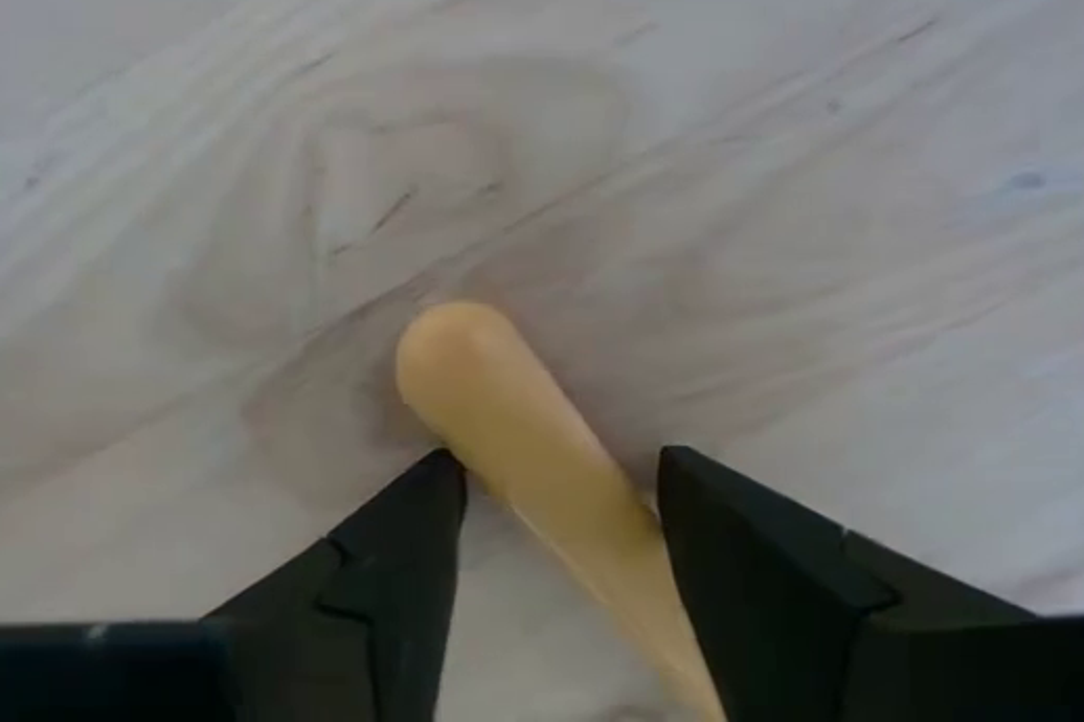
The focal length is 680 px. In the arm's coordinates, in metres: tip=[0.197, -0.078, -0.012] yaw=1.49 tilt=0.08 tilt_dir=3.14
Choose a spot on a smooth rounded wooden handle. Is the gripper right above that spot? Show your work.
Smooth rounded wooden handle: at (515, 430)
Going straight down, the gripper lands at: (551, 473)
Gap right in the picture ≈ -0.006 m
Gap up in the picture ≈ 0.009 m
Picture right, in the arm's axes = (cos(yaw), sin(yaw)) = (cos(1.49), sin(1.49)) = (0.081, 0.997)
Picture up, in the arm's axes = (-sin(yaw), cos(yaw)) = (-0.997, 0.081)
Move = gap right × picture right + gap up × picture up = -0.006 × (0.081, 0.997) + 0.009 × (-0.997, 0.081) = (-0.009, -0.005) m
New position = tip + move = (0.197, -0.078) + (-0.009, -0.005) = (0.188, -0.083) m
Length of the move = √((-0.009)² + (-0.005)²) = 0.010 m
Lined up (within 0.02 m)? 0.010 < 0.02, so yes
